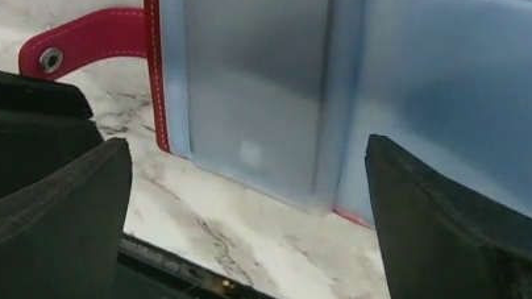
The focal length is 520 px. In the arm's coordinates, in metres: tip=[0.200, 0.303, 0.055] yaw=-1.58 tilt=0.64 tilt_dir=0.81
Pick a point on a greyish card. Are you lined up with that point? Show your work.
Greyish card: pixel (252, 58)
Going straight down, the gripper lands at: (293, 103)
Gap right in the image ≈ -0.015 m
Gap up in the image ≈ 0.013 m
Image right, in the arm's axes = (cos(yaw), sin(yaw)) = (cos(-1.58), sin(-1.58)) = (-0.009, -1.000)
Image up, in the arm's axes = (-sin(yaw), cos(yaw)) = (1.000, -0.009)
Move = gap right × image right + gap up × image up = -0.015 × (-0.009, -1.000) + 0.013 × (1.000, -0.009) = (0.013, 0.015) m
New position = tip + move = (0.200, 0.303) + (0.013, 0.015) = (0.213, 0.318) m
Distance to move = √(0.013² + 0.015²) = 0.01985 m
Lined up (within 0.02 m)? 0.01985 < 0.02, so yes
